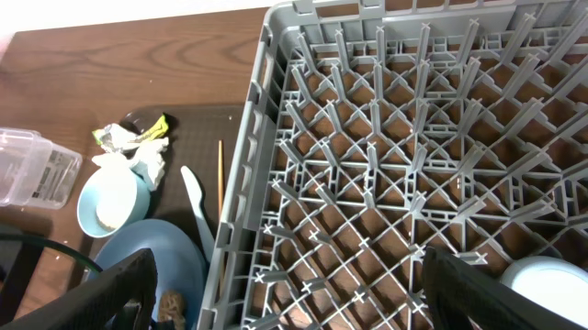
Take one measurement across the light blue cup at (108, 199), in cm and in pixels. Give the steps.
True size: about 12.5 cm
Endpoints: (77, 215), (143, 182)
Size in the image = sqrt((143 - 77)^2 + (215 - 182)^2) = 74 px
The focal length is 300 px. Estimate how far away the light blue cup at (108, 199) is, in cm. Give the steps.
Depth = focal length * true size / size in the image = 300 * 12.5 / 74 = 50.7 cm
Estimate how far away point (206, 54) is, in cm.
58.0
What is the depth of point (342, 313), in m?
0.36
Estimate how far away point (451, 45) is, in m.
0.43
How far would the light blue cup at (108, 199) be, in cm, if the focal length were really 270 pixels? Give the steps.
Depth = focal length * true size / size in the image = 270 * 12.5 / 74 = 45.6 cm
